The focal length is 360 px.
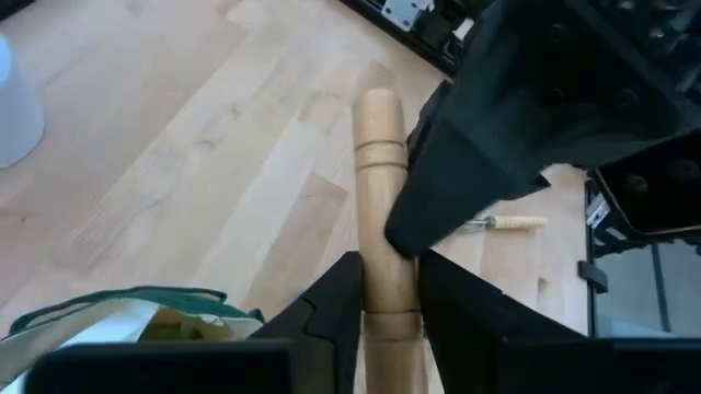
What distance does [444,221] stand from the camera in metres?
0.101

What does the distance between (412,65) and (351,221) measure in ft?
0.924

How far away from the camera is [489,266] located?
43.1cm

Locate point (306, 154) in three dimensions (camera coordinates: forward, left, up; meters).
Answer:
(0.383, 0.051, 0.050)

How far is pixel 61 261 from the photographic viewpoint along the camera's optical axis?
0.257m

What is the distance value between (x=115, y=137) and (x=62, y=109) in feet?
0.148

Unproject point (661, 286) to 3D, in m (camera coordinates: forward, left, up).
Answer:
(1.637, -1.435, -0.398)

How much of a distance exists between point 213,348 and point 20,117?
1.038ft

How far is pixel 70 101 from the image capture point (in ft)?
0.993

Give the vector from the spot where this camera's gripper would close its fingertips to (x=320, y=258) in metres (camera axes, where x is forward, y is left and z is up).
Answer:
(0.234, 0.042, -0.037)

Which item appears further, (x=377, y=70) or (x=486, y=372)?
(x=377, y=70)

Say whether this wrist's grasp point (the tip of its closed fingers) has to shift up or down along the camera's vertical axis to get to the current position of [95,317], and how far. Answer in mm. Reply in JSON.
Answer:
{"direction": "down", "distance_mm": 28}

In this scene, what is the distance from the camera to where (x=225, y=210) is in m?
0.323

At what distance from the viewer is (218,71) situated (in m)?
0.378

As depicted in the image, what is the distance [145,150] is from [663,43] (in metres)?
0.346

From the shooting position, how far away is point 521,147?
0.103 metres

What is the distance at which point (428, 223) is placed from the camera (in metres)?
0.101

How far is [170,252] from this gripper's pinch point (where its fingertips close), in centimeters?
24.2

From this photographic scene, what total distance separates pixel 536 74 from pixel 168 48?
377mm

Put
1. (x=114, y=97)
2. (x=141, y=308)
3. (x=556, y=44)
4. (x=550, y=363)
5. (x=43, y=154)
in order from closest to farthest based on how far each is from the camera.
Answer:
(x=550, y=363) < (x=556, y=44) < (x=141, y=308) < (x=43, y=154) < (x=114, y=97)

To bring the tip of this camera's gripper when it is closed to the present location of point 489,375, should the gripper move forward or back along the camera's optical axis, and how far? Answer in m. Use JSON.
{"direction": "back", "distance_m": 0.048}

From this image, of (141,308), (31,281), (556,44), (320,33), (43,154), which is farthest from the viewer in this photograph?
(320,33)

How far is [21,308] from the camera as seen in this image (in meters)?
0.238

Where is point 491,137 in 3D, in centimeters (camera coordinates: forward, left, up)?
(10.4, -4.0, 1.9)

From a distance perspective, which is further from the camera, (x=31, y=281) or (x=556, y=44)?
(x=31, y=281)

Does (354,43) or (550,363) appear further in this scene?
(354,43)

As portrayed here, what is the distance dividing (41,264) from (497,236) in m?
0.459
